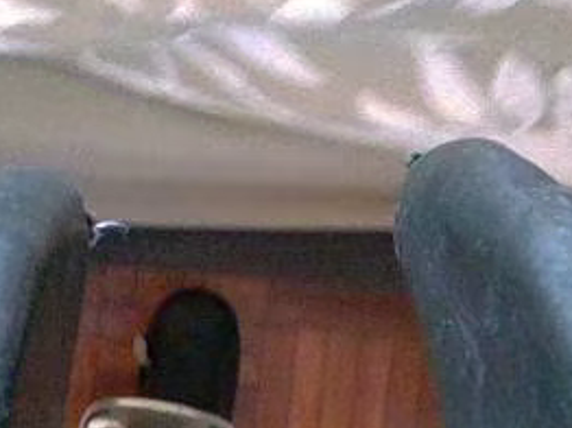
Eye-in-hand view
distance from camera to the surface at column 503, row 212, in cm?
7.9 cm
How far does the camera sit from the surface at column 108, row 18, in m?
0.200 m
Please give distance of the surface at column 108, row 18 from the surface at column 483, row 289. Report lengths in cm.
14.5 cm
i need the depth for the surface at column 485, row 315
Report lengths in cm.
7.5 cm
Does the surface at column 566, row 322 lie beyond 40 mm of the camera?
yes
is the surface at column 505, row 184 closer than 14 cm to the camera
yes
